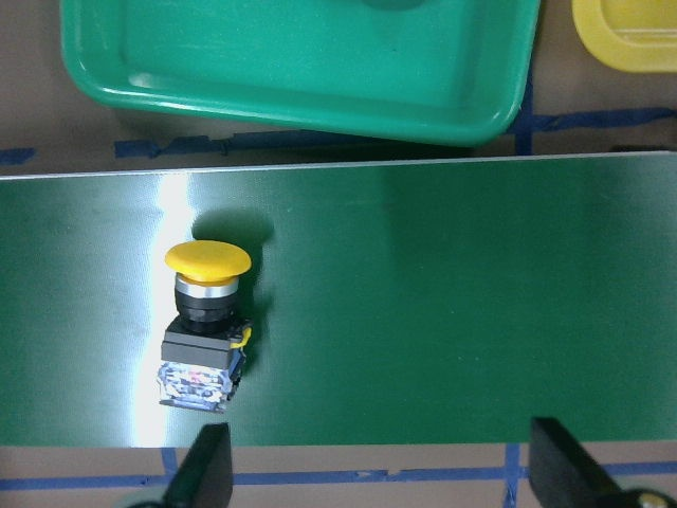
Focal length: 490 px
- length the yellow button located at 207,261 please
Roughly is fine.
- 0.04 m
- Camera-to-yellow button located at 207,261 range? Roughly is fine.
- 0.23 m
